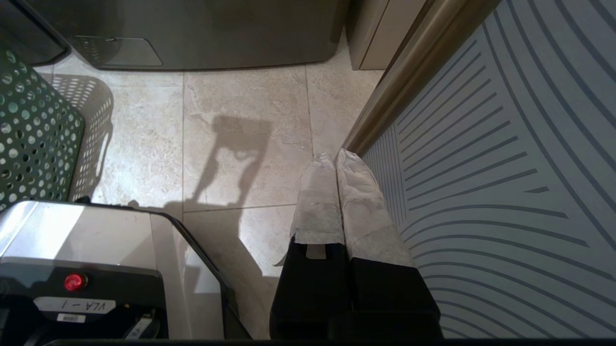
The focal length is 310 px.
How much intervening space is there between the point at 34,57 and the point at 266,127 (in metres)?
0.603

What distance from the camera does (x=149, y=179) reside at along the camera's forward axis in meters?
0.752

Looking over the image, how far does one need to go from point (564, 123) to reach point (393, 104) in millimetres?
189

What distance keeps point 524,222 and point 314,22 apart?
628 millimetres

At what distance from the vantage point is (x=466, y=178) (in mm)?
232

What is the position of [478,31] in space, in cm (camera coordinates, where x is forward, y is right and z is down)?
(21.2, 11.9, -9.8)

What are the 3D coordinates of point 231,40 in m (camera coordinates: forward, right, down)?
(0.703, -0.170, -0.304)

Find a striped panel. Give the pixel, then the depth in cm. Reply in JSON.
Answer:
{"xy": [481, 168], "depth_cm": 21.3}

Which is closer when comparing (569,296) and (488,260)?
(569,296)

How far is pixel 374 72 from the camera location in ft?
2.819

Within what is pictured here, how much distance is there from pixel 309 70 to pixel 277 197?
358mm

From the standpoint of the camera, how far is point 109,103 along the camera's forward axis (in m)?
0.787

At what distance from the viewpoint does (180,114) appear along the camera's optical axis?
794mm

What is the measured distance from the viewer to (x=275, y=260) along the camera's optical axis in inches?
28.81

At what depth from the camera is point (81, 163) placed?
74.8cm

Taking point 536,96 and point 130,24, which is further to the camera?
point 130,24

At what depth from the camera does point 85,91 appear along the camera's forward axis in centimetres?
78.9

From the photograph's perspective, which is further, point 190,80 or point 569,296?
point 190,80
